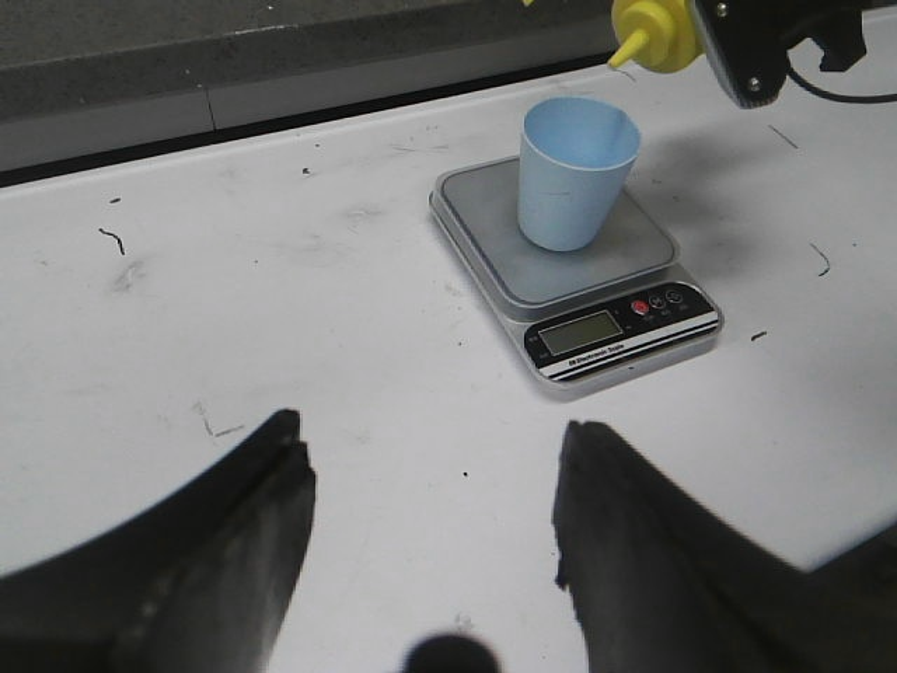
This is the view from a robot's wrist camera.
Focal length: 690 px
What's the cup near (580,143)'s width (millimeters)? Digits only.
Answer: 66
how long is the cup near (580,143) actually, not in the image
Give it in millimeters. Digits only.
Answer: 100
